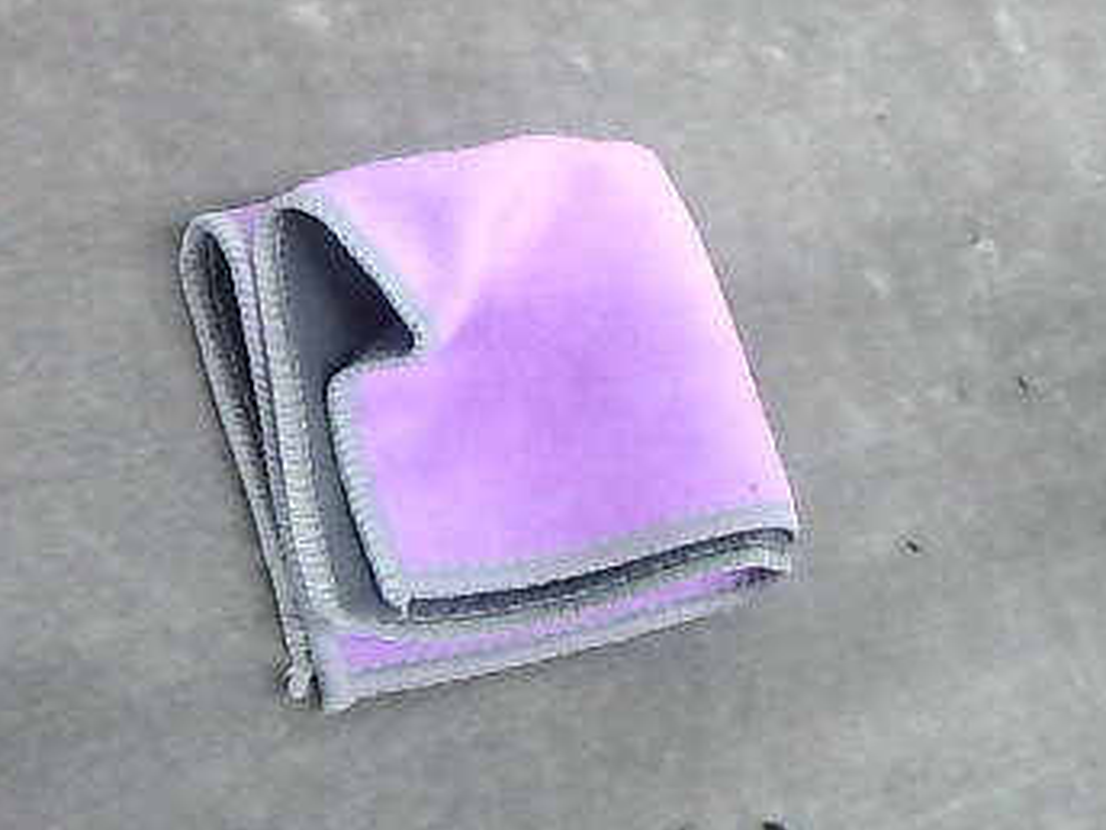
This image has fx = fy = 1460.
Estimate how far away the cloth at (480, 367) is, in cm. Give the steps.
Actual size ≈ 12.1 cm
Opposite edges: (425, 155), (555, 650)
Apparent size = √((555 − 425)² + (650 − 155)²) = 512 px
Distance = focal length × actual size ÷ apparent size = 1460 × 12.1 ÷ 512 = 34.5 cm
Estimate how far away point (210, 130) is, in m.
0.354
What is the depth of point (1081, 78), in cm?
52.3
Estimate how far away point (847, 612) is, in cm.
38.3
